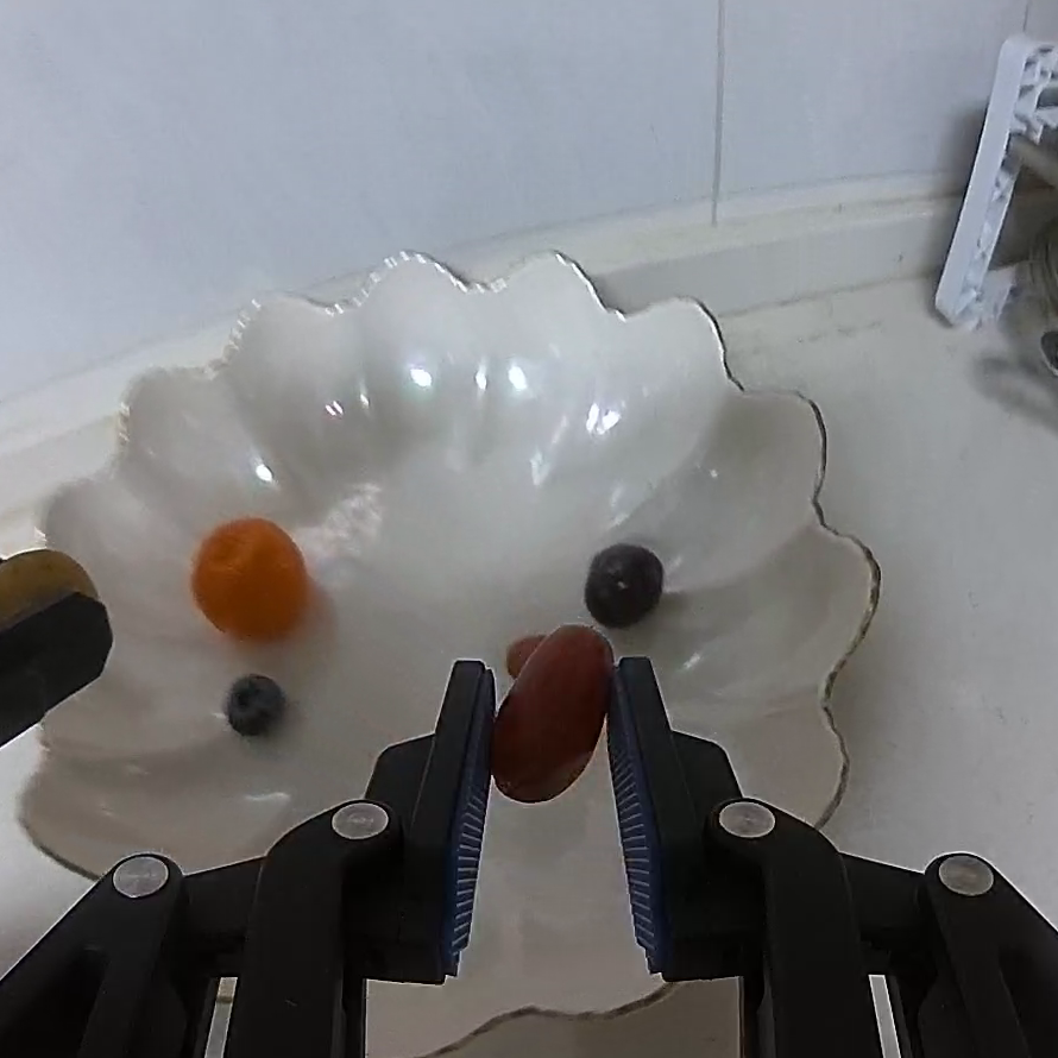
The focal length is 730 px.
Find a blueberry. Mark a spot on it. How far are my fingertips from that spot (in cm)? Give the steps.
Where the fingertips would meet: at (557, 686), depth ≈ 12.9 cm
Blueberry: at (629, 577), depth ≈ 24.5 cm
Ahead = object depth − fingertip depth = 24.5 − 12.9 = 11.6 cm
Right of the fingertips ≈ 2.5 cm
Down from the fingertips ≈ -0.5 cm
Straight-line distance = √(ahead² + right² + down²) = √(11.6² + 2.5² + (-0.5)²) = 11.9 cm
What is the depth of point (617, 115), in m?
0.283
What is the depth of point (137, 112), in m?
0.219
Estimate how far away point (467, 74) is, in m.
0.252
